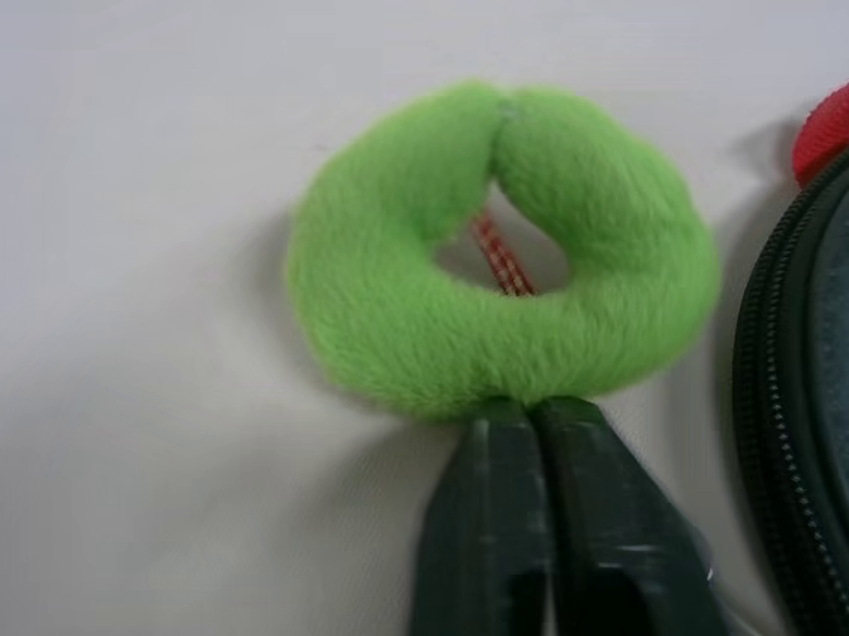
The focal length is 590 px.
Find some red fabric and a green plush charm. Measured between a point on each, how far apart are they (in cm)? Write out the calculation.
Red fabric: pixel (836, 123), depth ≈ 14.3 cm
Green plush charm: pixel (427, 343), depth ≈ 9.3 cm
Offset across the image ≈ 11.1 cm
Depth offset = 14.3 - 9.3 = 5.0 cm
Total distance = √(offset across the image² + depth offset²) = √(11.1² + 5.0²) = 12.2 cm
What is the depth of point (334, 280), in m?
0.093
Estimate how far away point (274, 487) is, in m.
0.109
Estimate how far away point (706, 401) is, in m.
0.114
